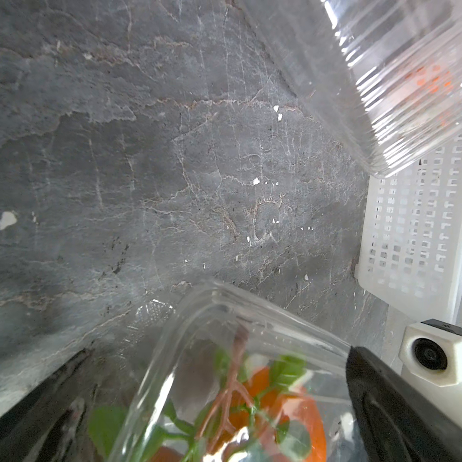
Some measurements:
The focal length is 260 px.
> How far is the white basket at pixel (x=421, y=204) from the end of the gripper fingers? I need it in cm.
Roughly 30.0 cm
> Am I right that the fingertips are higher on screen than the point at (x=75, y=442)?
Yes
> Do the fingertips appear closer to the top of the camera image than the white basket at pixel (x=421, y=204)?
No
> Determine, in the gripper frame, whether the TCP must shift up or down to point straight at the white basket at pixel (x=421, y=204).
Down
